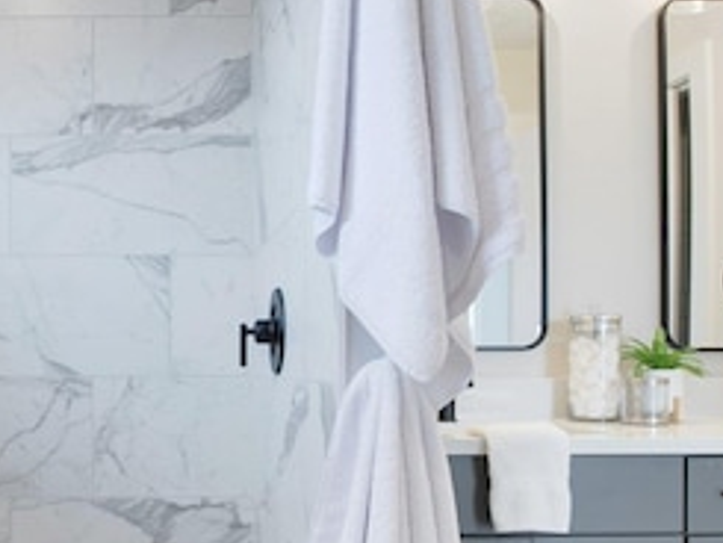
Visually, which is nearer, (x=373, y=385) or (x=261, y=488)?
(x=373, y=385)

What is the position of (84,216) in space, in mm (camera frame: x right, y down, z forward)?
(-662, -134, 2169)

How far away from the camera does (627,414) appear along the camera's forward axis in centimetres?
252

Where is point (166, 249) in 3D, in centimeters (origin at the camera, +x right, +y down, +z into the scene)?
(-47, -5, 220)

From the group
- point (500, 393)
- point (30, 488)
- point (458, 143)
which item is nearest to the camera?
point (458, 143)

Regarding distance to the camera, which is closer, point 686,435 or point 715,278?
point 686,435

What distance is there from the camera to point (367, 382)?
118cm

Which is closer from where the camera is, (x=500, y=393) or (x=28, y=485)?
(x=28, y=485)

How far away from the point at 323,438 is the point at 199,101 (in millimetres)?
1154

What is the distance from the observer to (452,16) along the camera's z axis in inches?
47.8

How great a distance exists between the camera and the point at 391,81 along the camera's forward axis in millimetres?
1158

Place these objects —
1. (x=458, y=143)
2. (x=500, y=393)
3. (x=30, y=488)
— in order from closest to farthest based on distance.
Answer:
(x=458, y=143)
(x=30, y=488)
(x=500, y=393)

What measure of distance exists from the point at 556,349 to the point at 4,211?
1453mm

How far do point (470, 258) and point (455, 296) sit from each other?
0.16 feet

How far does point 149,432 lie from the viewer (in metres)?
2.14

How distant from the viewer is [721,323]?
2664 millimetres

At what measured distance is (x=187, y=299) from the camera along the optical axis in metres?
2.20

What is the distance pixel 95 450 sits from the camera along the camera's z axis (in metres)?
2.11

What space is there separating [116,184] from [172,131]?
19 centimetres

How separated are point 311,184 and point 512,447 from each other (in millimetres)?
917

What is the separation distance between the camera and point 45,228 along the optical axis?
2146mm

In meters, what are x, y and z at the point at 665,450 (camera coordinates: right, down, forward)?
(0.60, 0.37, 2.05)

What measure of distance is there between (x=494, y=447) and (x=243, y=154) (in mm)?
904
